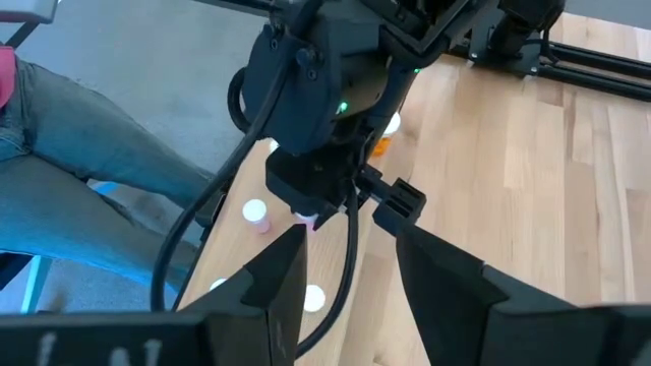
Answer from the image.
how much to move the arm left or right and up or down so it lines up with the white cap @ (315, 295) Left by 0.02 meters, down by 0.21 meters
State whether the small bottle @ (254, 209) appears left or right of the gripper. Left
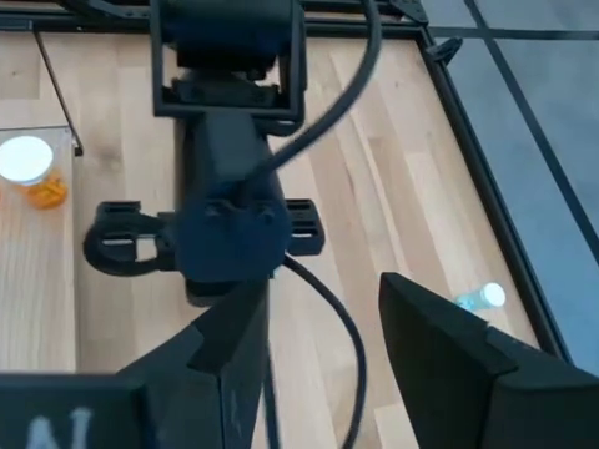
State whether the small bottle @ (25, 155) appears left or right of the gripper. Left
